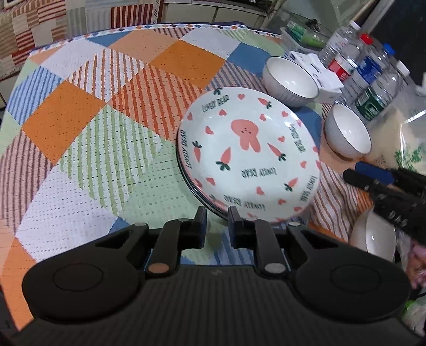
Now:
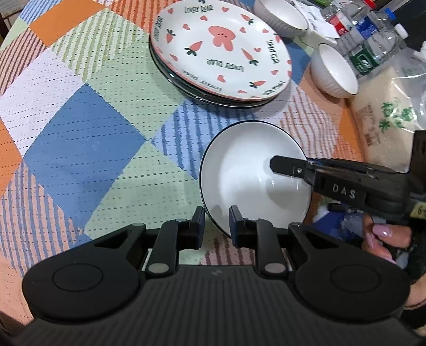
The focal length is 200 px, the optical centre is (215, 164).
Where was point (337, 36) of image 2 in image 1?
[340, 84]
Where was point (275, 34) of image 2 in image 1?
[295, 117]
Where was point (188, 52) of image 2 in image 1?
[220, 167]
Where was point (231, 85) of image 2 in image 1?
[270, 197]
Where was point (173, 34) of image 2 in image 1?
[200, 145]
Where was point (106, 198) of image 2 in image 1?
hidden
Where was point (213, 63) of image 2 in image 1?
[248, 174]
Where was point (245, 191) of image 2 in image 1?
hidden
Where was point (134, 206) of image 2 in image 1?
hidden
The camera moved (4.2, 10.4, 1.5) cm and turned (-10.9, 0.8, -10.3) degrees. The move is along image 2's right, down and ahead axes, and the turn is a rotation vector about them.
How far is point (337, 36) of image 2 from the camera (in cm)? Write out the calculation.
Match in image 1: (340, 84)
Lens distortion: too large to triangulate
Depth ~ 33.4 cm
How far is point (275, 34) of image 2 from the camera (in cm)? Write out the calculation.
Match in image 1: (295, 117)
Lens distortion: too large to triangulate
Depth ~ 26.0 cm
